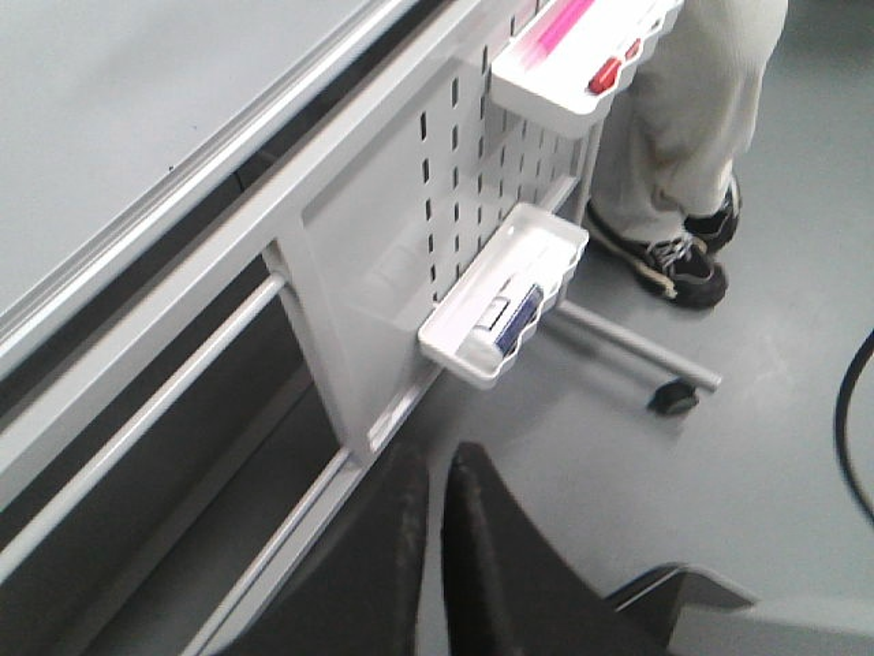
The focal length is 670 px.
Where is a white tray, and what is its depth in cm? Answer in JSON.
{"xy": [536, 238], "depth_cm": 70.6}
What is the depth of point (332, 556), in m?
0.08
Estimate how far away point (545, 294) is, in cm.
66.4
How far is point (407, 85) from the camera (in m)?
0.40
